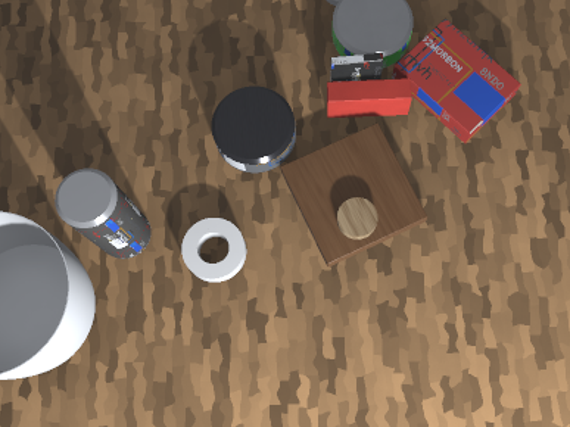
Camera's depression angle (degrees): 74
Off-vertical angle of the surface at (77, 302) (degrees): 1
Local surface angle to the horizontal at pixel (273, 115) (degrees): 0
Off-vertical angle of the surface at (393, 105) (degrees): 2
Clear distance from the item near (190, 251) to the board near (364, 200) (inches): 2.5
